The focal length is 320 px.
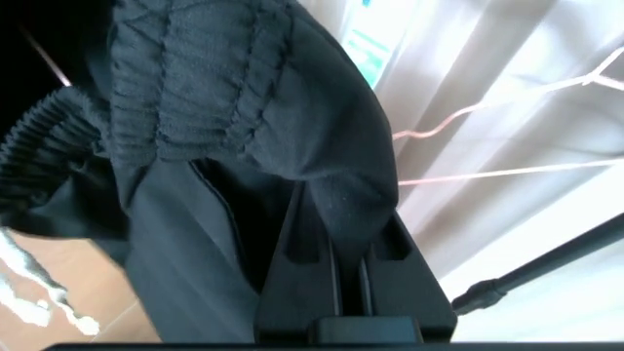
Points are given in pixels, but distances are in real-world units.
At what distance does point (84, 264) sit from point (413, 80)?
1.23 metres

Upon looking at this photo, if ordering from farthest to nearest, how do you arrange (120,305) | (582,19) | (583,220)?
(120,305)
(583,220)
(582,19)

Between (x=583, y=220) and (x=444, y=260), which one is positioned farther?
(x=444, y=260)

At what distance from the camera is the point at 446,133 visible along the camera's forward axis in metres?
0.55

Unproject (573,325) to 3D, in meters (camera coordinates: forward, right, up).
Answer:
(0.600, 0.517, -0.287)

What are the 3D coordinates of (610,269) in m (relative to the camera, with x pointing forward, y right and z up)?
(0.517, 0.508, -0.154)

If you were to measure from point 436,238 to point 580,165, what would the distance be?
14.79 inches

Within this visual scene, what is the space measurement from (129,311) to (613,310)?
1.28 meters

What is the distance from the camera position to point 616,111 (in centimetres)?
38.0

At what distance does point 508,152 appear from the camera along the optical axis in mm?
506

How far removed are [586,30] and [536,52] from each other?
0.166 ft

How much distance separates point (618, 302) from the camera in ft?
1.73

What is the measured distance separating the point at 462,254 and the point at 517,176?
0.23 metres

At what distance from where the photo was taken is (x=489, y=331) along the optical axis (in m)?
0.78

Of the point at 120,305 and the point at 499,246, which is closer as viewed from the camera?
the point at 499,246

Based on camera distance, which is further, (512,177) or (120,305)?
(120,305)

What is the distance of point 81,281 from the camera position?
106.7 centimetres

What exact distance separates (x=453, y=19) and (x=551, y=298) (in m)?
0.58

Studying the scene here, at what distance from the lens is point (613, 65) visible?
36.3 centimetres

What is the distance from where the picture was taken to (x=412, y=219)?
2.498 ft

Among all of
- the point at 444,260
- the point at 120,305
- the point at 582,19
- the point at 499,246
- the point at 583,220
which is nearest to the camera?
the point at 582,19

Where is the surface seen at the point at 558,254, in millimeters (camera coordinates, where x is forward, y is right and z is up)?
(323, 262, -81)

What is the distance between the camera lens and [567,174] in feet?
1.47
